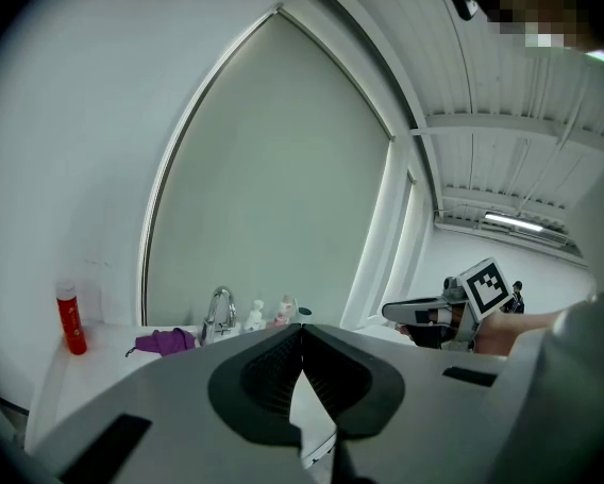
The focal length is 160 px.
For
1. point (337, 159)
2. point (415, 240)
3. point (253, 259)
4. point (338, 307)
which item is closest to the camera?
point (253, 259)

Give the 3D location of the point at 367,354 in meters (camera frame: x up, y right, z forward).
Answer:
(-0.049, 0.028, 0.058)

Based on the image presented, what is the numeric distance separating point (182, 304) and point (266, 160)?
74.0 cm

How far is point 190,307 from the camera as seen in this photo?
0.60m

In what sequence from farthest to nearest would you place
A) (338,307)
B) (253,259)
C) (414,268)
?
(414,268) > (338,307) > (253,259)

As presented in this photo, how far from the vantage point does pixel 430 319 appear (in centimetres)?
17.4

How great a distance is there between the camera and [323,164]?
0.89 meters

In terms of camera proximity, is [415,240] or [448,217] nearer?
[415,240]

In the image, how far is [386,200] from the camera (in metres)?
1.29

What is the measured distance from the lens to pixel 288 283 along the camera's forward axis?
2.990ft

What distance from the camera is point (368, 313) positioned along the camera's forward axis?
1388 millimetres

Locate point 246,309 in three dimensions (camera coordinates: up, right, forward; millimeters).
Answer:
(-347, -291, 774)

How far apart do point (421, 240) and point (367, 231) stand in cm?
169.4

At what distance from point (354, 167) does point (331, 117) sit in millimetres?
376

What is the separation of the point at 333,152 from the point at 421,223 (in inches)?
79.99

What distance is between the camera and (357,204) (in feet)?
3.81

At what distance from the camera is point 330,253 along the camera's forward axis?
108.3cm

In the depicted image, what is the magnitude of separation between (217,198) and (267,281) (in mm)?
472

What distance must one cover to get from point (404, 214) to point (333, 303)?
153.1 cm

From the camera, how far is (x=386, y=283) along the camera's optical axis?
6.312 ft

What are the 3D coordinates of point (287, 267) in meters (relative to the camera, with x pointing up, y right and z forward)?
(-0.143, -0.080, 0.884)

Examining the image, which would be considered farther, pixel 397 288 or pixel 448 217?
pixel 448 217

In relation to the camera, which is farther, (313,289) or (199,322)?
(313,289)
